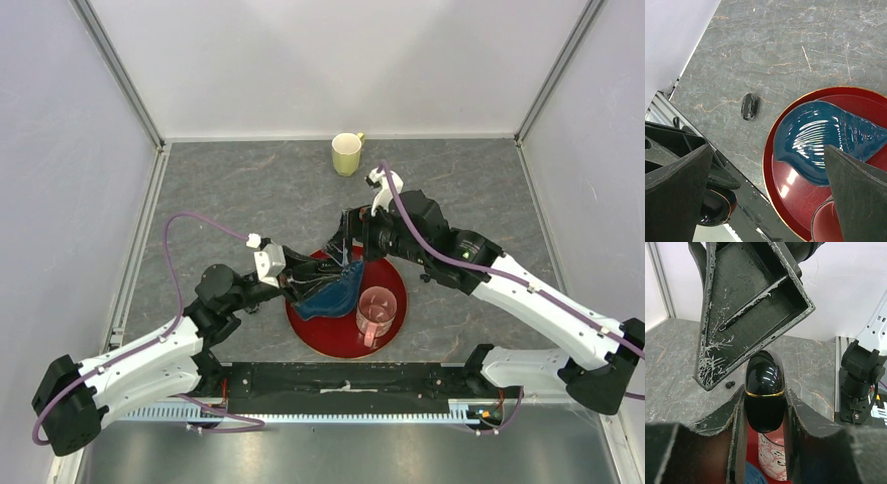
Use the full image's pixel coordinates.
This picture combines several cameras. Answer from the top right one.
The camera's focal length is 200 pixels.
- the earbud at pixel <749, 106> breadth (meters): 0.040
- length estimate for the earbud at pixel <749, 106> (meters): 0.066
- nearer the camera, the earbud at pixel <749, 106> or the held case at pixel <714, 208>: held case
